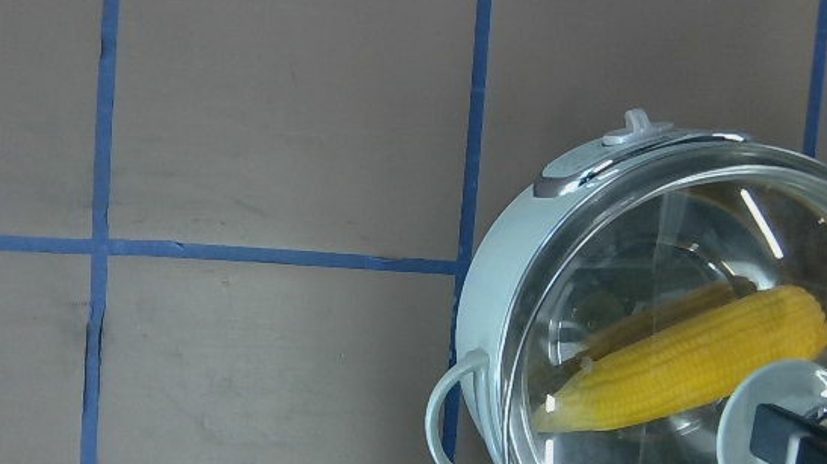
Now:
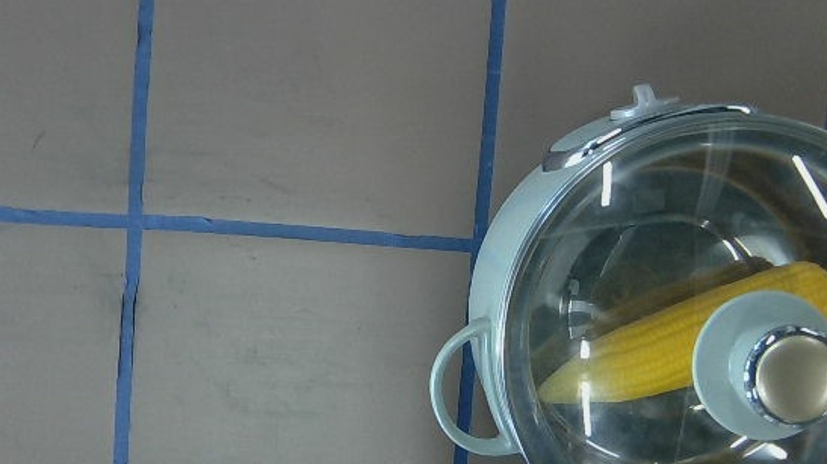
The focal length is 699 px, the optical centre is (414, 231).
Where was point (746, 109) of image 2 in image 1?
[738, 137]
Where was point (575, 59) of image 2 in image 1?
[559, 78]
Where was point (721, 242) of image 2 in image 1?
[708, 265]
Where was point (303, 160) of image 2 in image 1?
[280, 181]
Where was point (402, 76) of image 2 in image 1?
[384, 93]
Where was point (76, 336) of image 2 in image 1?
[36, 369]
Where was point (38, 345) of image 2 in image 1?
out of view
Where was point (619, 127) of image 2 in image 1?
[616, 155]
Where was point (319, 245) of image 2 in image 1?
[298, 269]
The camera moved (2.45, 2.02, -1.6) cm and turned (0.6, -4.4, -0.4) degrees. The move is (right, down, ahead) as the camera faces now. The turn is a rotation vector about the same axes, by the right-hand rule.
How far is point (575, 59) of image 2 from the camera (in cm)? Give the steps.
Match in image 1: (559, 78)
Lens distortion: small
Without the rotation = (559, 78) rotated by (-0.6, 4.4, 0.4) degrees = (617, 84)
Shift in x = 617 − 575 = 42 px
Pixels from centre = 617 − 414 = 203 px
Depth = (focal length × move right − pixels from centre × move ahead) ÷ shift = (699 × 2.45 − 203 × (-1.6)) ÷ 42 = (1712.55 − (-324.8)) ÷ 42 = 2037.35 ÷ 42 = 48.5 cm
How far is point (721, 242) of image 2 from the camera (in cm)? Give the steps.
Match in image 1: (708, 265)
Lens distortion: small
Without the rotation = (708, 265) rotated by (-0.6, 4.4, 0.4) degrees = (773, 276)
Shift in x = 773 − 721 = 52 px
Pixels from centre = 773 − 414 = 359 px
Depth = (focal length × move right − pixels from centre × move ahead) ÷ shift = (699 × 2.45 − 359 × (-1.6)) ÷ 52 = (1712.55 − (-574.4)) ÷ 52 = 2286.95 ÷ 52 = 44.0 cm
